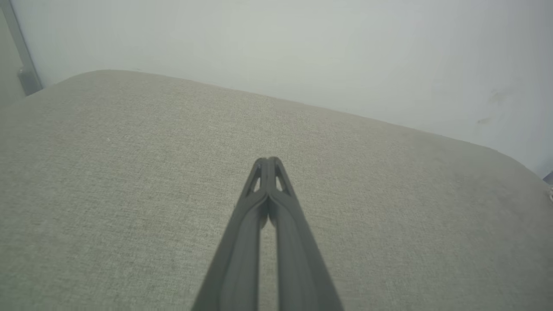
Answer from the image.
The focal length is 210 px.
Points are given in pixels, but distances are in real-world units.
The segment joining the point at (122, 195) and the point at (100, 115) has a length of 163 millimetres.
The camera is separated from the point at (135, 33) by 573 millimetres.
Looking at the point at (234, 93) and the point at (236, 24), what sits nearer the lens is the point at (234, 93).
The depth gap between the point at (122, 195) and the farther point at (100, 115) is 92 millimetres.
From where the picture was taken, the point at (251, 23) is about 552 millimetres away.
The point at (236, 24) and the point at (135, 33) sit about 285 millimetres from each other.
